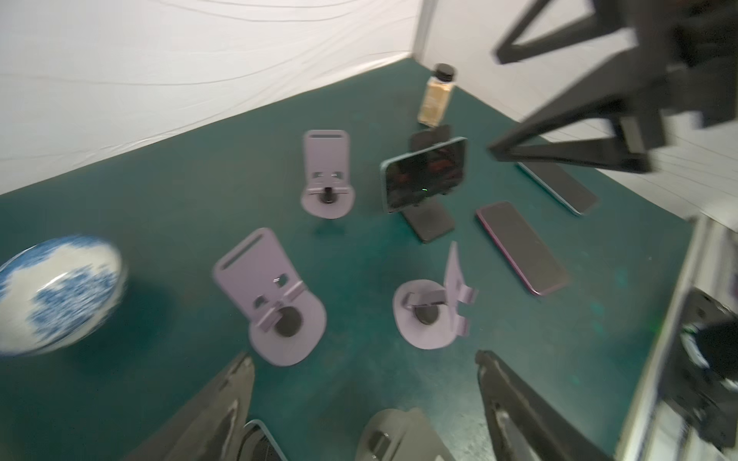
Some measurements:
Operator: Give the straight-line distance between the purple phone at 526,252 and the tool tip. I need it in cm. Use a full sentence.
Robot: The gap between the jaw tips and the purple phone at 526,252 is about 39.0 cm.
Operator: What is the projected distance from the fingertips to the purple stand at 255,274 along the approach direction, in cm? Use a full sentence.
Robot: Counting only the direction the gripper points, the purple stand at 255,274 is ahead of the jaw tips by 13.2 cm.
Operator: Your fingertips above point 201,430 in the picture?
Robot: Yes.
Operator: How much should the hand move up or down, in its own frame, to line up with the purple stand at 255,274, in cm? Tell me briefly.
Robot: Go 6.0 cm down.
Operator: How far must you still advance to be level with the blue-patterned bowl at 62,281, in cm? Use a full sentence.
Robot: For the fingertips to be even with the blue-patterned bowl at 62,281, the arm must advance 17.6 cm.
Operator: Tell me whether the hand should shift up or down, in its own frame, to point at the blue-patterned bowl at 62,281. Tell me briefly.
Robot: You'd move down.
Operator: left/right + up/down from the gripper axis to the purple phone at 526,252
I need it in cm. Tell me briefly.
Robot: You'd move 25.3 cm to the right and 12.8 cm down.
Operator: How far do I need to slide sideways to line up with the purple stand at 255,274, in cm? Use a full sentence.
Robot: Laterally, the purple stand at 255,274 lies away from the gripper tips by 9.8 cm to the left.
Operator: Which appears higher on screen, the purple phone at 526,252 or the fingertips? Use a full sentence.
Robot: In the photo, the purple phone at 526,252 appears higher than the fingertips.
